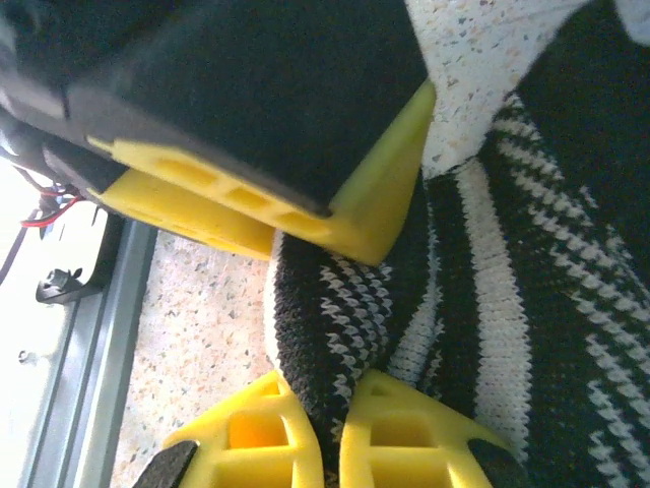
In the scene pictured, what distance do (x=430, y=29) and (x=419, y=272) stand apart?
0.097 meters

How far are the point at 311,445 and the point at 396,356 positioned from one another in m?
0.038

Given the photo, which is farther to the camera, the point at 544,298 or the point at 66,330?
the point at 66,330

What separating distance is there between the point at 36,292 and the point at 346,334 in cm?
25.2

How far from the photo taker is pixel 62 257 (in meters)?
0.241

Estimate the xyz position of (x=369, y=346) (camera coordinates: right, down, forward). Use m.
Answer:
(0.009, 0.020, 0.083)

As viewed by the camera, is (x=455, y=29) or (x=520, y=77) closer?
(x=520, y=77)

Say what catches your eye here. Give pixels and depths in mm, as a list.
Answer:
- black sock [528, 254]: 93 mm

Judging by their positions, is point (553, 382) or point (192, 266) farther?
point (192, 266)

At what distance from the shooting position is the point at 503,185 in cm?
10.2

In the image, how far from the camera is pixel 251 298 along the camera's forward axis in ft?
0.484

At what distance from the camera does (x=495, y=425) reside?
0.085 meters

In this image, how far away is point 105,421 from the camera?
174mm

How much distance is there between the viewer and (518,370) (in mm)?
86

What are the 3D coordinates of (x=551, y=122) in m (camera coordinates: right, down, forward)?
(0.057, -0.032, 0.100)

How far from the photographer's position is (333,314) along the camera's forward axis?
81mm

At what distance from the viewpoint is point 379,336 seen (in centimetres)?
8.6

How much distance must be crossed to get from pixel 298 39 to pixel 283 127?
0.013 meters
